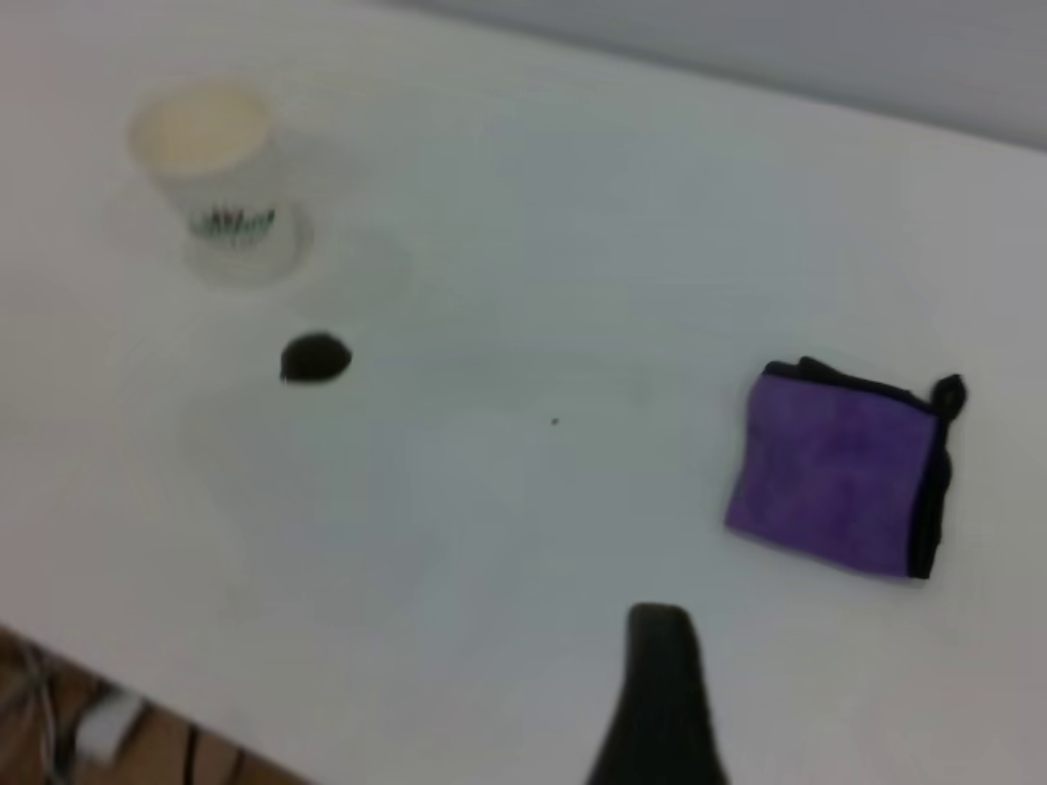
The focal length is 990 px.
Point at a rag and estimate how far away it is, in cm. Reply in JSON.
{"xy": [838, 471], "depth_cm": 55.7}
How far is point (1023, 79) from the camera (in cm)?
68.1
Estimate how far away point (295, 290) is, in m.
0.677
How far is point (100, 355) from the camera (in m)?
0.657
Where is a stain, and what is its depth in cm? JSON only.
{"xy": [314, 358], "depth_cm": 64.4}
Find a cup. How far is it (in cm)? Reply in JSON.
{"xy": [218, 179], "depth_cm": 59.2}
